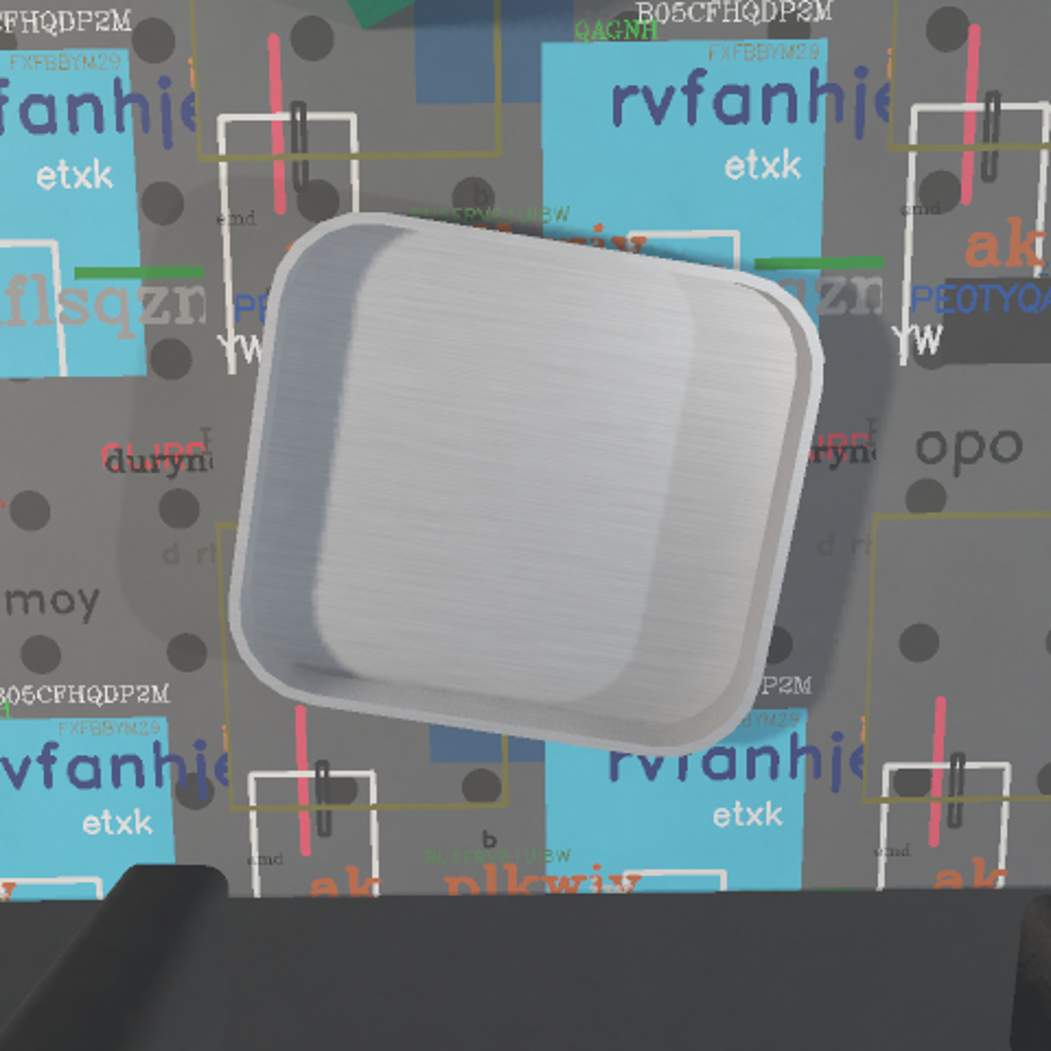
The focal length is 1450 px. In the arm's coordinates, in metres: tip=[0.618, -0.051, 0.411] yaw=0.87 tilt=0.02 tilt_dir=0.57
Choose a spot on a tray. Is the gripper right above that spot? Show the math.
Tray: at (522, 484)
Going straight down, the gripper lands at: (514, 426)
Offset right in the image ≈ 0.002 m
Offset up in the image ≈ -0.017 m
Image right, in the arm's axes = (cos(yaw), sin(yaw)) = (cos(0.87), sin(0.87)) = (0.645, 0.764)
Image up, in the arm's axes = (-sin(yaw), cos(yaw)) = (-0.764, 0.645)
Move = offset right · image right + offset up · image up = 0.002 · (0.645, 0.764) + (-0.017) · (-0.764, 0.645) = (0.014, -0.009) m
New position = tip + move = (0.618, -0.051) + (0.014, -0.009) = (0.632, -0.060) m
Distance to move = √(0.014² + (-0.009)²) = 0.017 m
Lined up (within 0.02 m)? 0.017 < 0.02, so yes
